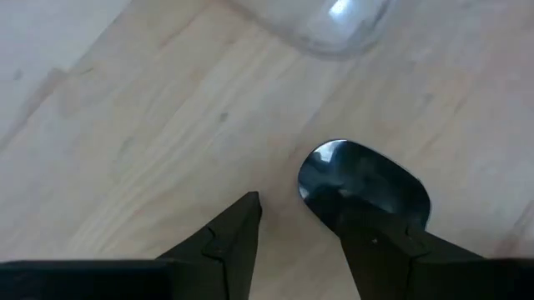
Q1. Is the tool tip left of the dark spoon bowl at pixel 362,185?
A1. yes

